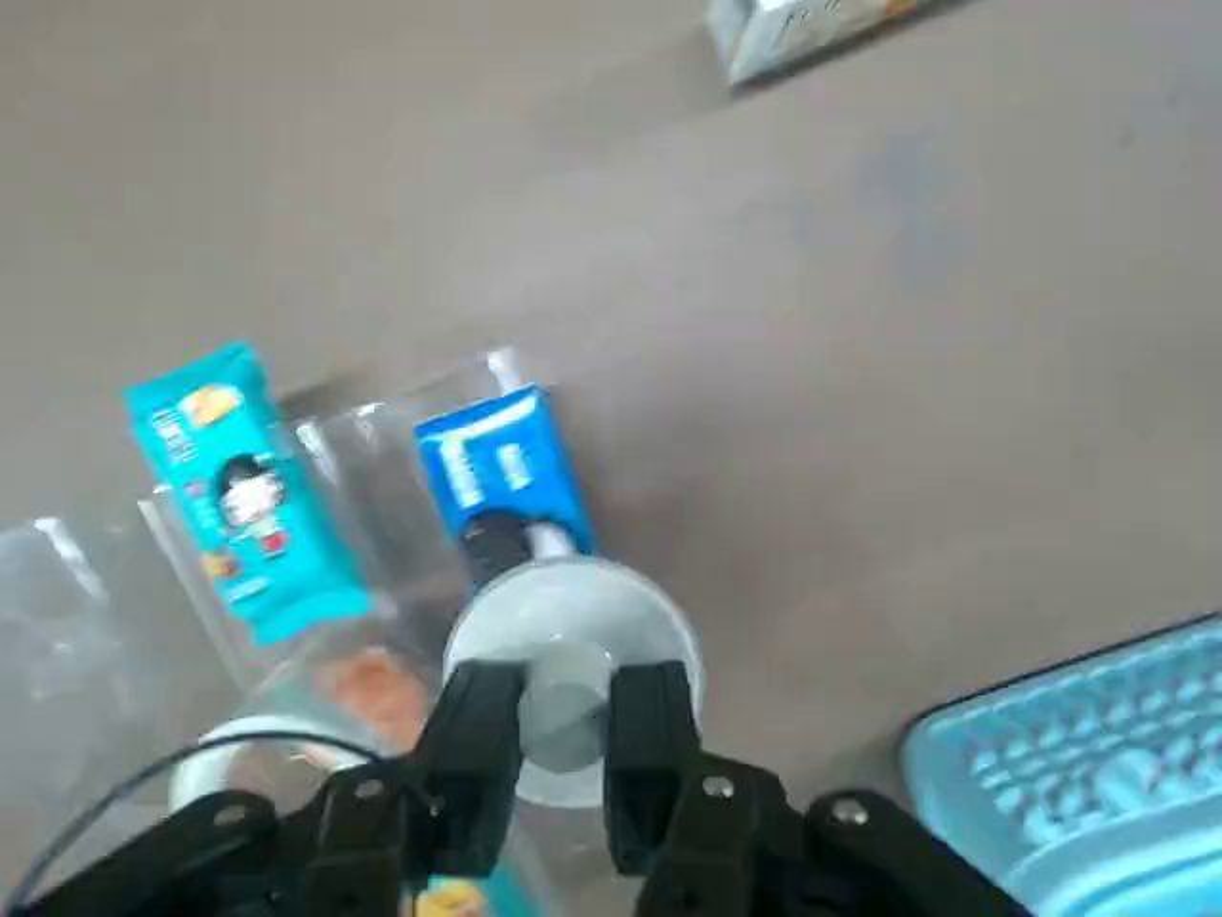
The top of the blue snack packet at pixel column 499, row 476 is 8 centimeters above the work surface.
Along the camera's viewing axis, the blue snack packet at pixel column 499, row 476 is 34 centimeters out.
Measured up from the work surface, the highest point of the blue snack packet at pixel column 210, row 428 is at 13 centimeters.
